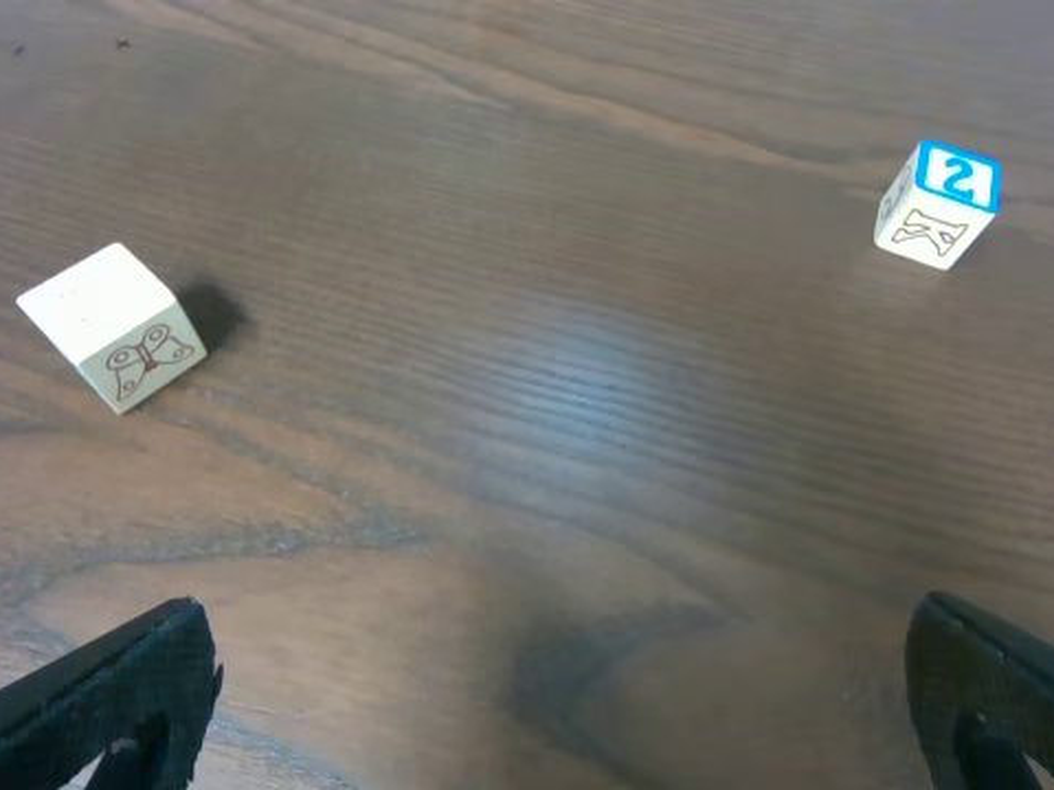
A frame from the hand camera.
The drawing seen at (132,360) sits 7.8 inches from the camera.
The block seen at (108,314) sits 7.5 inches from the camera.
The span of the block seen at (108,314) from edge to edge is 1.2 inches.
